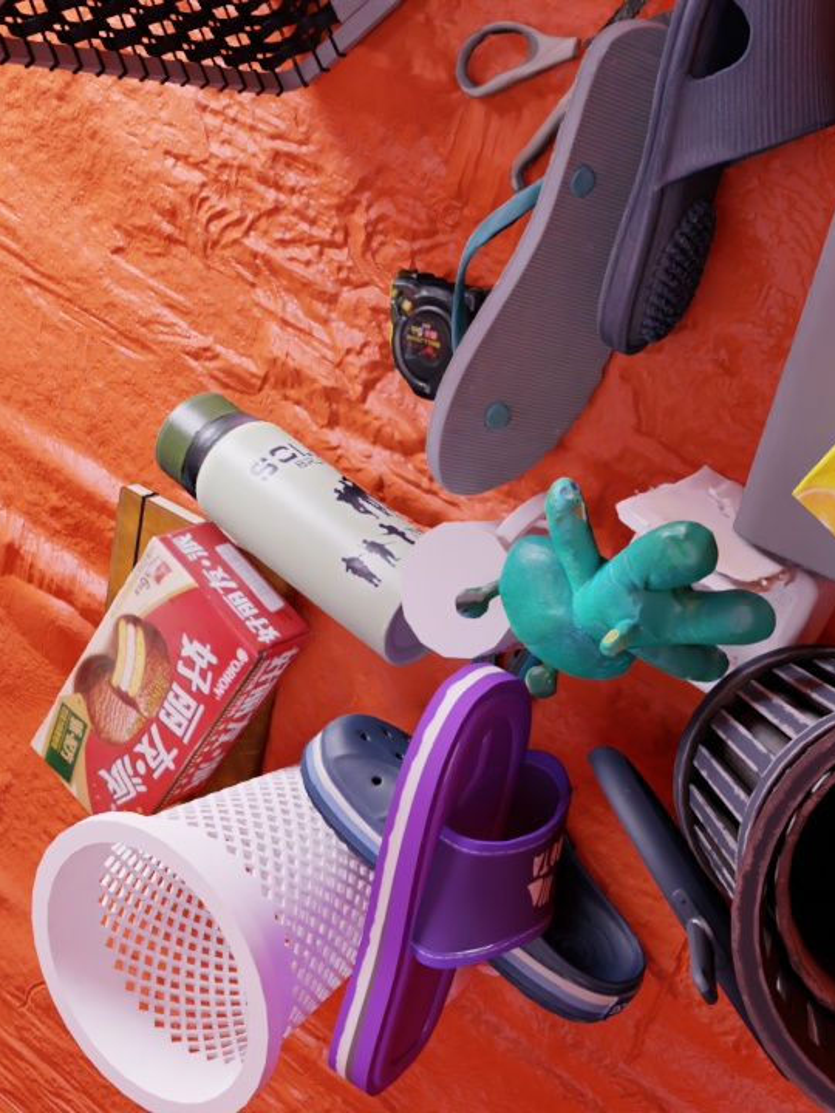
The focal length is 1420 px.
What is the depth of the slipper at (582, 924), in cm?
87.4
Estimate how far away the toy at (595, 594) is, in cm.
68.0
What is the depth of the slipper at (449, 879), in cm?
76.1
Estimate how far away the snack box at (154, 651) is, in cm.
100.6
